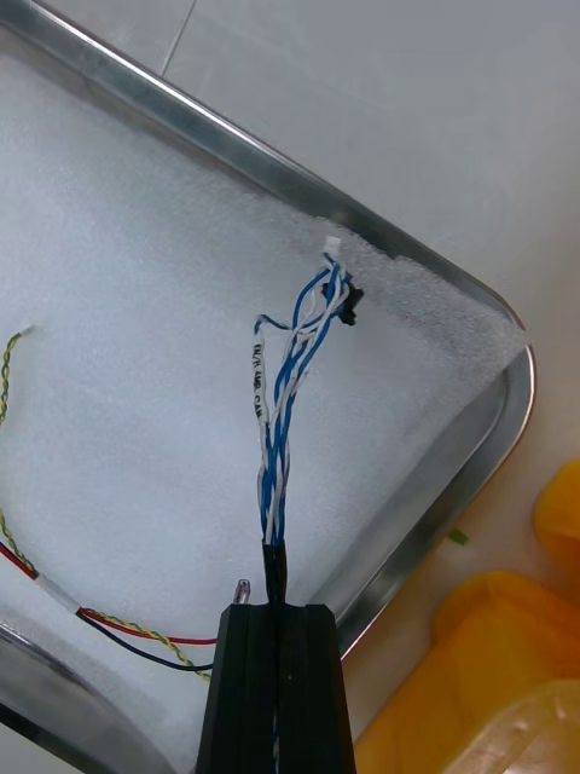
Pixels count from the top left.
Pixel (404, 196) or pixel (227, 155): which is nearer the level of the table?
pixel (404, 196)
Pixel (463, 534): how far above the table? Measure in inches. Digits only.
0.0
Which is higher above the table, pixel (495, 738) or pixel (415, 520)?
pixel (495, 738)
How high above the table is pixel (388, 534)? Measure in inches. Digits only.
1.0
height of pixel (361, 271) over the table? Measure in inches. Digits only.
1.3
